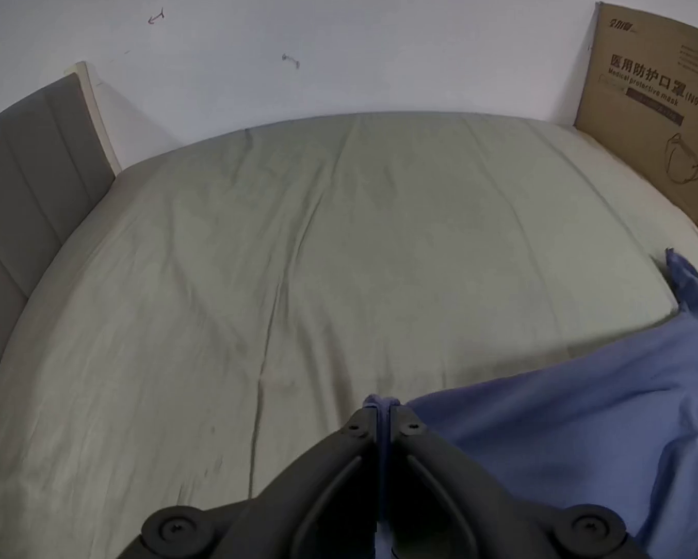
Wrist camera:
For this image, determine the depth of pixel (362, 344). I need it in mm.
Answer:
239 mm
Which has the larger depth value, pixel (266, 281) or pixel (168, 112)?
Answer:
pixel (168, 112)
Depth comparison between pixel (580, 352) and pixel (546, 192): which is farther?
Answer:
pixel (546, 192)
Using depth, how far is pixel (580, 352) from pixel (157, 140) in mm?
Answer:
1031 mm
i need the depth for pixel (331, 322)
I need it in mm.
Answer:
256 mm
